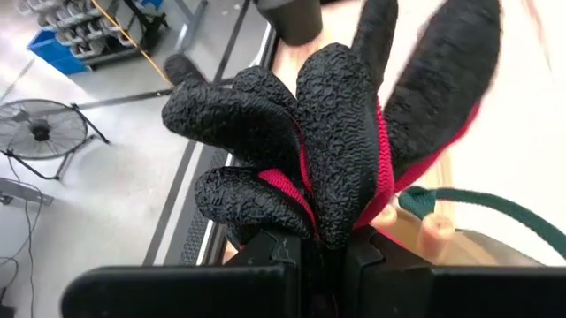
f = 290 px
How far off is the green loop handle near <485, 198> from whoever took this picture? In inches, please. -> Somewhere near 8.3 inches.
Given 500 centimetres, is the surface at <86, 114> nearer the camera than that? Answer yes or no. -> yes
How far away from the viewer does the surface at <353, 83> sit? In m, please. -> Estimated at 0.077 metres.
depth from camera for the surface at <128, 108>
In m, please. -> Maybe 2.340 metres.
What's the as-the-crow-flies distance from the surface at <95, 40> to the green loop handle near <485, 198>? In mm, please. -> Around 3266 millimetres, point to point.
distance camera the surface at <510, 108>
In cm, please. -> The surface at <510, 108> sits about 33.3 centimetres away.
